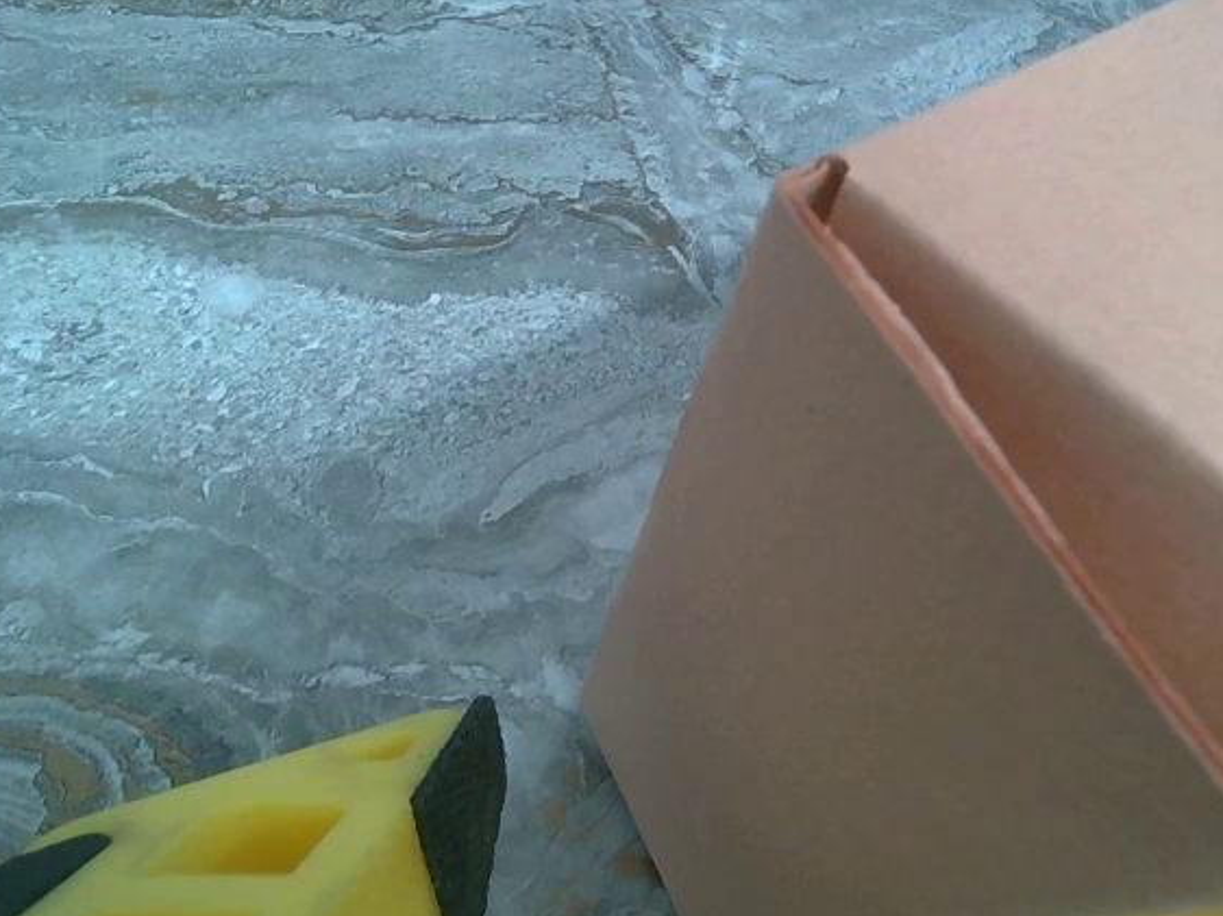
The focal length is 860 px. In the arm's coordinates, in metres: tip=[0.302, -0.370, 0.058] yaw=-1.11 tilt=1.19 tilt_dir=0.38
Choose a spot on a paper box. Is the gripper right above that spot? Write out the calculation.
Paper box: pixel (982, 647)
Where the gripper would land: (692, 757)
Error right in the image ≈ 0.007 m
Error up in the image ≈ -0.011 m (as if seen from straight overhead; perspective puts the point's pixel above the landing spot)
Image right, in the arm's axes = (cos(yaw), sin(yaw)) = (cos(-1.11), sin(-1.11)) = (0.445, -0.896)
Image up, in the arm's axes = (-sin(yaw), cos(yaw)) = (0.896, 0.445)
Move = error right × image right + error up × image up = 0.007 × (0.445, -0.896) + (-0.011) × (0.896, 0.445) = (-0.007, -0.011) m
Target = tip + move = (0.302, -0.370) + (-0.007, -0.011) = (0.295, -0.381) m
Distance to move = √((-0.007)² + (-0.011)²) = 0.013 m
Lined up (within 0.02 m)? 0.013 < 0.02, so yes
